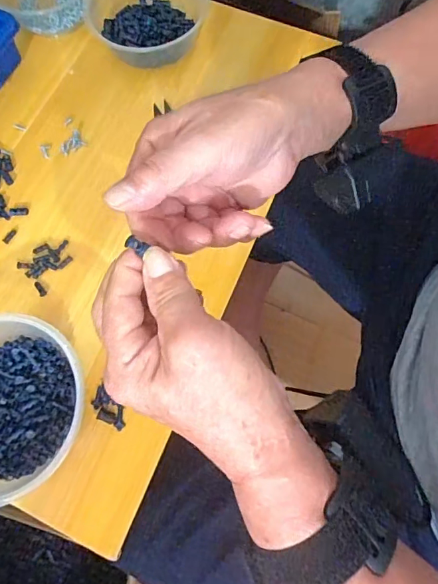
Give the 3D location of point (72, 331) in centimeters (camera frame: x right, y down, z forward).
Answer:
(-14.3, 3.6, 42.7)

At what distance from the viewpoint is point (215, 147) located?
0.704ft

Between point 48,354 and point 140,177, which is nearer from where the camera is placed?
point 140,177

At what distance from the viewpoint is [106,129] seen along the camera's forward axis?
47.2 cm

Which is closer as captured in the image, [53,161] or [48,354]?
[48,354]

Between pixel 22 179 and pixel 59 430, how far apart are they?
26.1 cm

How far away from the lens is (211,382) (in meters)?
0.205

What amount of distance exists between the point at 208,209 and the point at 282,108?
0.077m

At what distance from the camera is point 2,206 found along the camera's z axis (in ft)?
1.465

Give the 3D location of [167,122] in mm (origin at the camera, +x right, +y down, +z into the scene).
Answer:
(-30, -98, 237)

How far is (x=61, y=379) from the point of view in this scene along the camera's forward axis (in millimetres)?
401

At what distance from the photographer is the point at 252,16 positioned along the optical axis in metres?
0.495

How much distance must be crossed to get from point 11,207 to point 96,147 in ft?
0.364

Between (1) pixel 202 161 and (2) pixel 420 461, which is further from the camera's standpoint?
(2) pixel 420 461

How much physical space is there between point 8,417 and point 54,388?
0.139 feet

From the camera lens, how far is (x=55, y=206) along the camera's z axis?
45.0cm

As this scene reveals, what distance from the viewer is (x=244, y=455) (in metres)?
0.210

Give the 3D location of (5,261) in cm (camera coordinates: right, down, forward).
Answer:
(-21.9, -3.3, 43.6)

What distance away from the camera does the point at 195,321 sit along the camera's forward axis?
0.212 metres

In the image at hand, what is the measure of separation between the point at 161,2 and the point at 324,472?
0.521 metres

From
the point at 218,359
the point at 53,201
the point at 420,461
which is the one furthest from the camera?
the point at 53,201

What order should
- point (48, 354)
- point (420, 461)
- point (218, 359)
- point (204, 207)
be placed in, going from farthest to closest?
point (48, 354) > point (420, 461) > point (204, 207) > point (218, 359)

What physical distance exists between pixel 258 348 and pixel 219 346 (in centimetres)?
70.8
